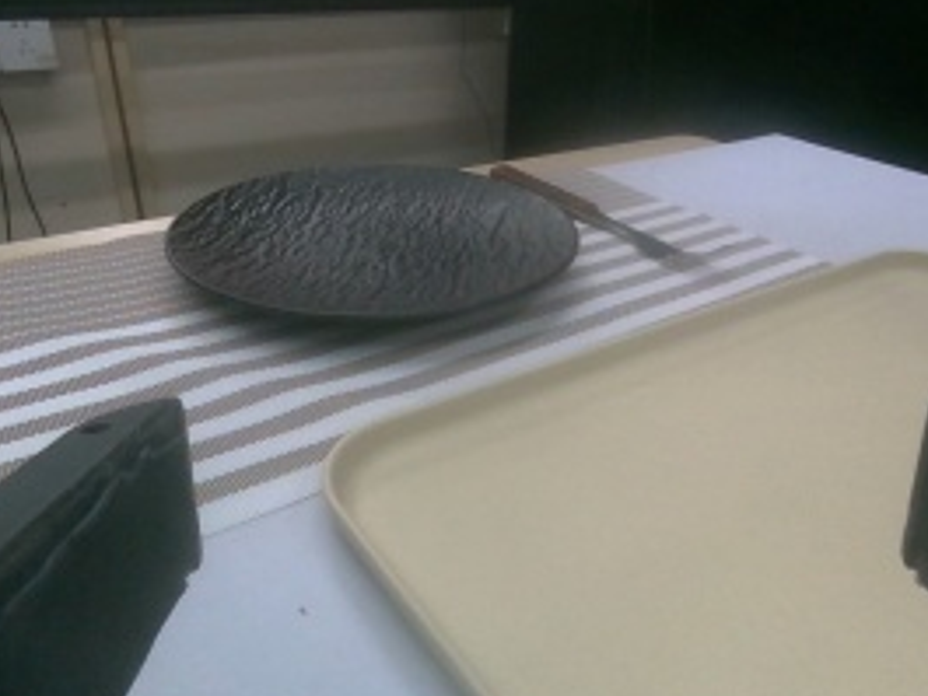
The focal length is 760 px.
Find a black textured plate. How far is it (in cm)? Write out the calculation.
Pixel: (386, 243)
Opposite edges: (169, 241), (576, 241)
Apparent size = 576 - 169 = 407 px
True size ≈ 20.3 cm
Depth = focal length * true size / apparent size = 760 * 20.3 / 407 = 37.9 cm
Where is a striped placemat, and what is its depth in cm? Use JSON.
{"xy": [15, 348], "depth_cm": 32.1}
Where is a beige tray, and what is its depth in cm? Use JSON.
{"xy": [625, 519], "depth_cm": 24.2}
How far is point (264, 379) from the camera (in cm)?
30.8
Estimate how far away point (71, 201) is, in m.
1.381
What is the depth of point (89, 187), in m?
1.393
